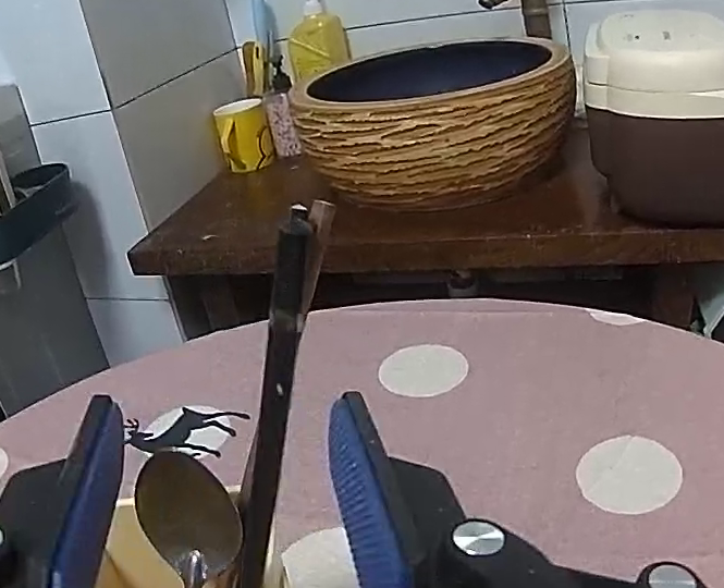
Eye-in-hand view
hey which is further back, the point at (378, 135) or the point at (692, 89)

It's the point at (378, 135).

Does the point at (259, 108) or the point at (402, 269) sit farther from the camera?

The point at (259, 108).

From this vantage point, how far off is the point at (136, 252)?

Around 86.4 cm.

Report the depth value at the point at (722, 571).

About 31.4 cm from the camera.

Let me know whether the point at (215, 124) is farther from the camera than 50 cm.

yes

